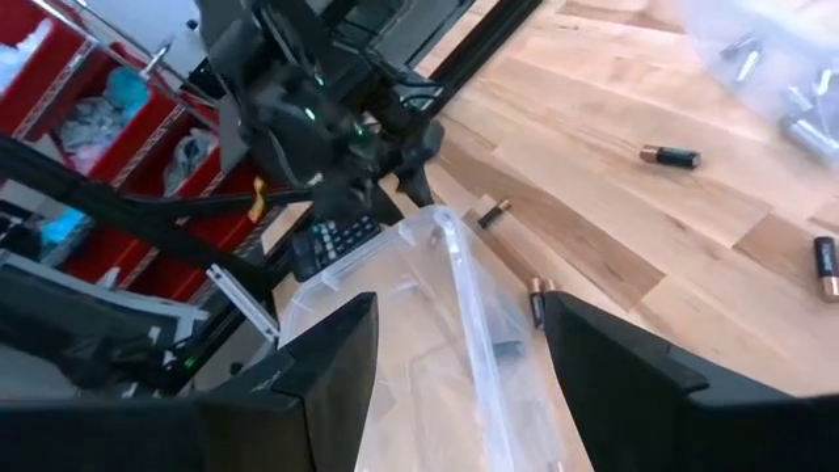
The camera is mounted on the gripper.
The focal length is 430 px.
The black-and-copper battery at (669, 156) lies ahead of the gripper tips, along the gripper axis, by 28 cm.
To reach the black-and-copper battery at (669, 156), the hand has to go right.
